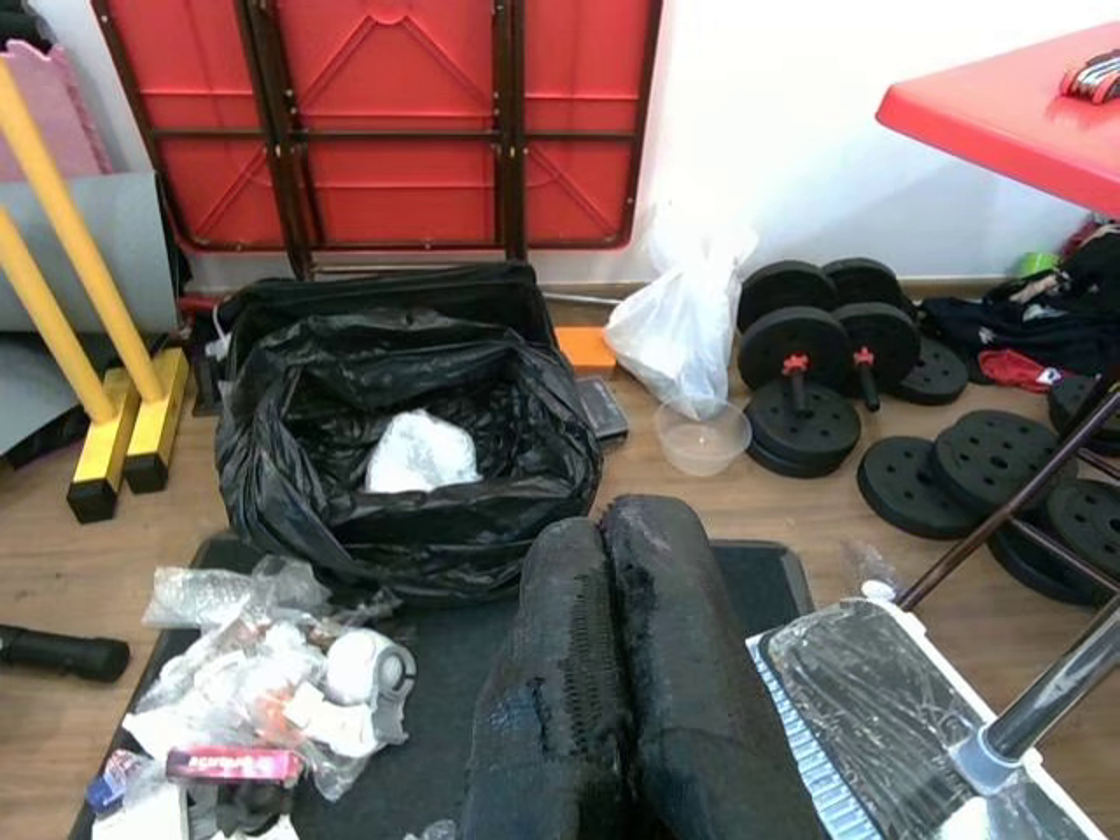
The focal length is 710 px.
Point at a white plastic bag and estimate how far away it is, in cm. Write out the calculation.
Position in the image: (671, 333)
Endpoints: (656, 395), (707, 237)
Size in pixels = √((707 - 656)² + (395 - 237)²) = 166 px
Physical size ≈ 30.8 cm
Distance from the camera = focal length × physical size / size in pixels = 710 × 30.8 / 166 = 131.7 cm
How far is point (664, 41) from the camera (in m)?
1.204
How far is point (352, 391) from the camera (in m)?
1.072
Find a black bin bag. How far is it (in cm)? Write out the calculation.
Position in the image: (321, 385)
Endpoints: (223, 413), (594, 493)
Size in pixels = √((594 - 223)² + (493 - 413)²) = 380 px
Physical size ≈ 50.1 cm
Distance from the camera = focal length × physical size / size in pixels = 710 × 50.1 / 380 = 93.6 cm
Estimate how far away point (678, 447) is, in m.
1.268
